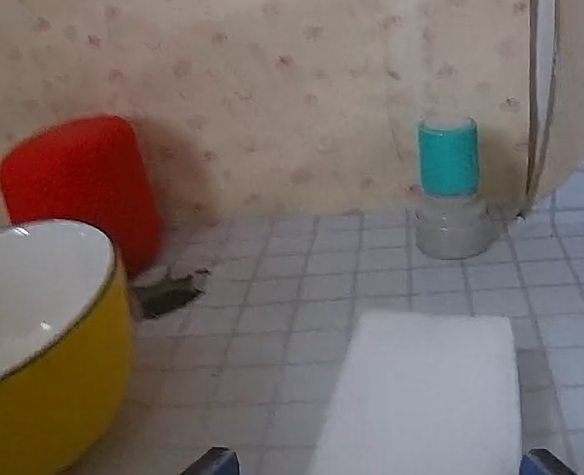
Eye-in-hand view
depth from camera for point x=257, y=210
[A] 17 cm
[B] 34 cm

B

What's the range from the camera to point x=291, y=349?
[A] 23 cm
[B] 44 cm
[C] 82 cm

A

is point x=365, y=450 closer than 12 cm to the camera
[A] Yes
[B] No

B

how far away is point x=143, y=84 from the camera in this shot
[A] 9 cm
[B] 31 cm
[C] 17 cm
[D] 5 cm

B

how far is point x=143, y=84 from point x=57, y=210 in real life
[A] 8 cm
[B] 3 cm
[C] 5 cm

A

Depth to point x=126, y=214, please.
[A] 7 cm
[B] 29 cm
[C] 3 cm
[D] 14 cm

B

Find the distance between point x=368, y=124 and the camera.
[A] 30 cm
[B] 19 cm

A

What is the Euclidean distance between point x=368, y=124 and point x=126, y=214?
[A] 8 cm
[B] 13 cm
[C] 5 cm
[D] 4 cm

B

